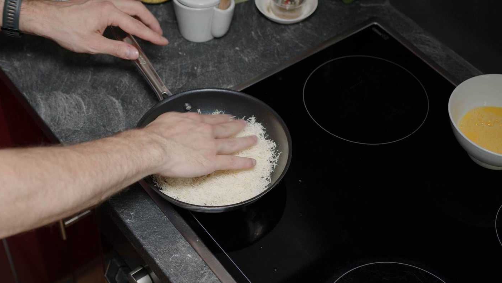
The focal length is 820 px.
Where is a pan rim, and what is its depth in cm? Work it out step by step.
Position in the image: (220, 207)
Edges: (144, 178), (292, 149)
Apparent span = √((292 − 144)² + (178 − 149)²) = 151 px
True span ≈ 21.7 cm
Depth = focal length × true span / apparent span = 820 × 21.7 / 151 = 117.8 cm
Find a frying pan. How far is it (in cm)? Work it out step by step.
Position in the image: (210, 105)
Edges: (112, 33), (286, 171)
Apparent span = √((286 − 112)² + (171 − 33)²) = 222 px
True span ≈ 35.7 cm
Depth = focal length × true span / apparent span = 820 × 35.7 / 222 = 131.9 cm
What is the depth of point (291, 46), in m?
1.48
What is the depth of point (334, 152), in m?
1.33
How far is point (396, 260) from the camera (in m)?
1.21
